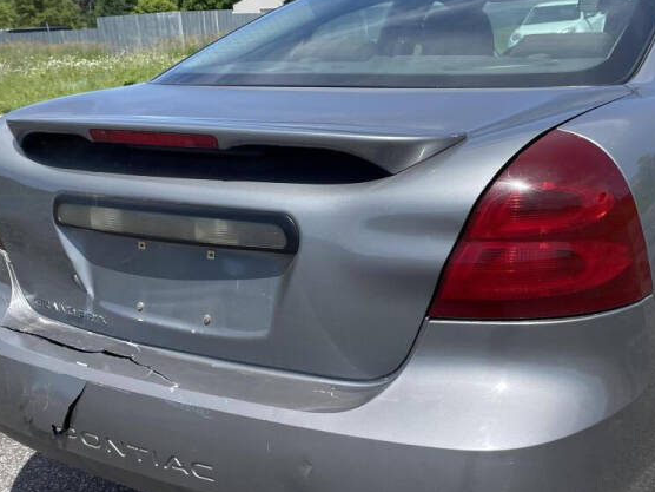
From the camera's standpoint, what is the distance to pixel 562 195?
1675 mm

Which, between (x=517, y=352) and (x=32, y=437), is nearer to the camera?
(x=517, y=352)

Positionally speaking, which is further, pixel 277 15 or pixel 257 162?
pixel 277 15

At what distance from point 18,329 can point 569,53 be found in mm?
1540

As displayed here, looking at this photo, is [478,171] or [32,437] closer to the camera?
[478,171]

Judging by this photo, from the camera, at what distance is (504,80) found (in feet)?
7.03

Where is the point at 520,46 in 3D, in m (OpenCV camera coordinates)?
(0.51, -0.52, 2.38)

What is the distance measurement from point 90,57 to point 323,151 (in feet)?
122

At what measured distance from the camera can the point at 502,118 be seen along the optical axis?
1818 mm

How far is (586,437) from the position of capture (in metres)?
1.70

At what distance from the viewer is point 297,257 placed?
1825 millimetres

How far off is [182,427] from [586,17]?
1.54m

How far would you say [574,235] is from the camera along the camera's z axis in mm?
1683

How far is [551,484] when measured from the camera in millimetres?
1682

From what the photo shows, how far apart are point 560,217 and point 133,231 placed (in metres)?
0.94

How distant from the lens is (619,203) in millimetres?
1722

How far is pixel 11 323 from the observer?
2.36 meters

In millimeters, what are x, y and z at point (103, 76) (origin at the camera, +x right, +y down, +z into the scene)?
(-6052, -4595, 25199)

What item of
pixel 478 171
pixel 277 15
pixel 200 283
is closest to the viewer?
pixel 478 171

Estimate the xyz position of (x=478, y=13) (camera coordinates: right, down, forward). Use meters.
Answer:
(0.44, -0.68, 2.64)

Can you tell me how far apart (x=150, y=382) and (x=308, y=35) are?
52.8 inches

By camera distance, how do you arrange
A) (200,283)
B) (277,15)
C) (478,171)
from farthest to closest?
(277,15) > (200,283) > (478,171)

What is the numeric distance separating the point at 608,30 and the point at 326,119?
94 centimetres
